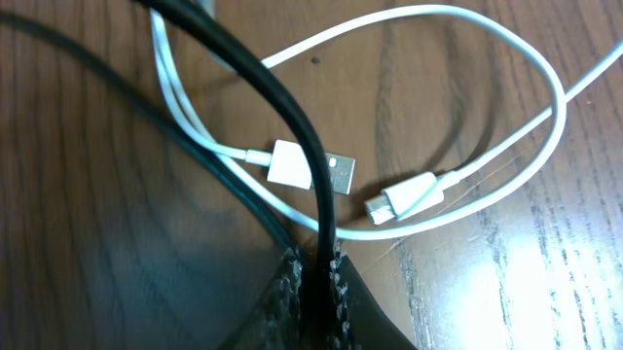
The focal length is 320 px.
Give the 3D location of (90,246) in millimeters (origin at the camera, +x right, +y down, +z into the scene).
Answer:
(-74, 25, 106)

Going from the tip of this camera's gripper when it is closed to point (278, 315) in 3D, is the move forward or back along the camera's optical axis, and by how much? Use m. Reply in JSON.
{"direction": "back", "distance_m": 0.027}

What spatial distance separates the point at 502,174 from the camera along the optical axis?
105 millimetres

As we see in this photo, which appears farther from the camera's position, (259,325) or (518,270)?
(518,270)

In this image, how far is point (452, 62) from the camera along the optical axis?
0.366 feet

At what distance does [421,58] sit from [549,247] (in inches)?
2.98

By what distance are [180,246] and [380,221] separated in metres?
0.067

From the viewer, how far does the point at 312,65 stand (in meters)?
0.114

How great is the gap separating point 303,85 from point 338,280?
68 mm

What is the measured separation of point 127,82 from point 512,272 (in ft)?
0.486

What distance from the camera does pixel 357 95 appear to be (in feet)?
0.364

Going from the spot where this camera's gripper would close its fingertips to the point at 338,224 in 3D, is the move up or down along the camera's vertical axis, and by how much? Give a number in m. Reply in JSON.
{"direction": "up", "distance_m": 0.018}

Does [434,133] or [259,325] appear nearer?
[259,325]

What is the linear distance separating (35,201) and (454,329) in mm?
147

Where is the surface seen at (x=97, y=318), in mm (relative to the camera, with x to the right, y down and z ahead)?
(-69, 47, 102)

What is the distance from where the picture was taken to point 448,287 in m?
0.100

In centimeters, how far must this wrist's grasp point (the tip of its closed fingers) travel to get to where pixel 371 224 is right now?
2.9

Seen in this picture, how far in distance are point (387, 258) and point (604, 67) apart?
0.330 ft

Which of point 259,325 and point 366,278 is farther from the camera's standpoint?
point 366,278

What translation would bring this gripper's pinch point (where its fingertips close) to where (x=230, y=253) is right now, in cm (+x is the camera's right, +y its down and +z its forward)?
(-2.6, -0.9, 0.9)

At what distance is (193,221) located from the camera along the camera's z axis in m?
0.106

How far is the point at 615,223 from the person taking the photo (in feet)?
0.332

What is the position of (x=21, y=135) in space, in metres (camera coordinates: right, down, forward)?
(-0.104, -0.014, 0.114)

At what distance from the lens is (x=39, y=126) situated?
11.4cm

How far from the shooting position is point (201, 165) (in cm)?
10.9
